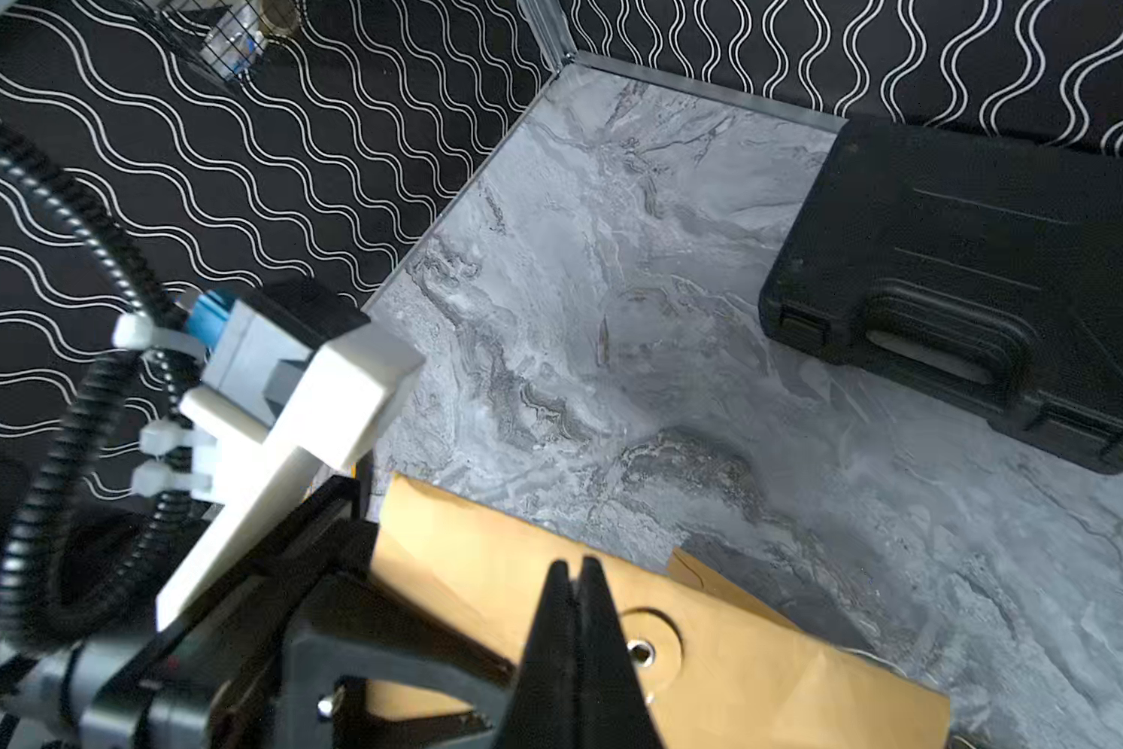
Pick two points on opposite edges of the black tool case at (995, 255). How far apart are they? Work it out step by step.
Real span ≈ 18.9 cm
Edge pixels: (959, 405), (1023, 143)
Span in pixels = √((1023 - 959)² + (405 - 143)²) = 270 px
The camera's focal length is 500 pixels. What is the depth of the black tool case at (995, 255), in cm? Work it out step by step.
Distance from the camera = focal length · real span / span in pixels = 500 · 18.9 / 270 = 35.0 cm
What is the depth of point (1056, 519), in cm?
32.1
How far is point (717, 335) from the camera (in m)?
0.456
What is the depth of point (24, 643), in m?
0.122
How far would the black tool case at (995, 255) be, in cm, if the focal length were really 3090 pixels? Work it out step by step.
Distance from the camera = focal length · real span / span in pixels = 3090 · 18.9 / 270 = 216.3 cm
